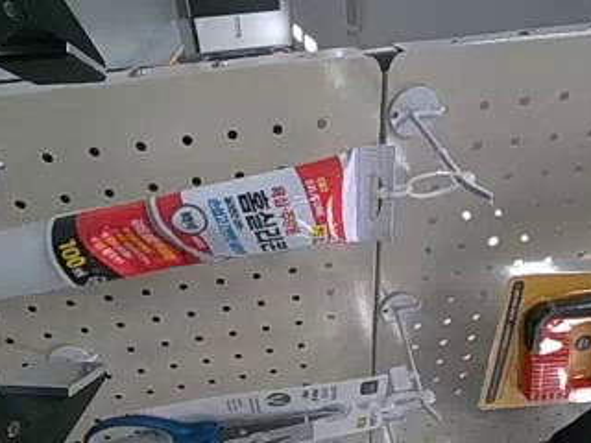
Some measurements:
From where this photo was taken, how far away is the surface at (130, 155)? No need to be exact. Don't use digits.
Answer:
twenty-six centimetres
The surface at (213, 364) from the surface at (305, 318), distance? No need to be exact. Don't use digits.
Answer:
ten centimetres
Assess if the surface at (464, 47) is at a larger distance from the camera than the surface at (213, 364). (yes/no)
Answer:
no
